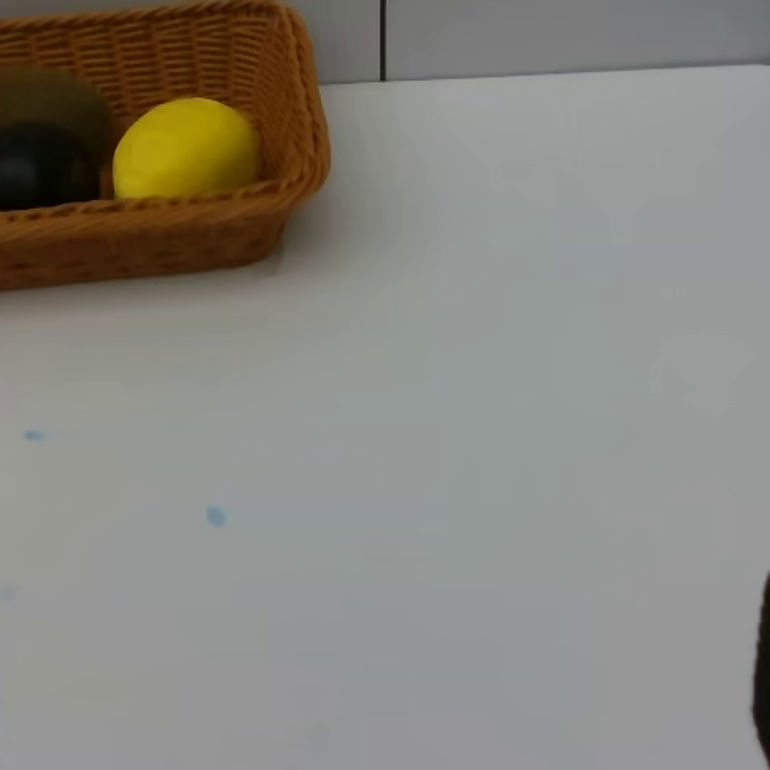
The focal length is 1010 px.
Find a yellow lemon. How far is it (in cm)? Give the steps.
Pixel: (185, 150)
Edge pixels: (117, 150), (258, 145)
Span in the image = √((258 - 117)² + (150 - 145)²) = 141 px
Physical span ≈ 7.4 cm
Distance from the camera = focal length × physical span / span in the image = 1010 × 7.4 / 141 = 53.0 cm
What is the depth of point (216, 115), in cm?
53.0
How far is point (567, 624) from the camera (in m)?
0.408
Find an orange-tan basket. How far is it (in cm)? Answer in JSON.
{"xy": [54, 241], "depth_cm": 48.8}
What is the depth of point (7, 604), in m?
0.426
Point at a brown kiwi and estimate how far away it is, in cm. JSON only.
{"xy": [47, 96], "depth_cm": 57.7}
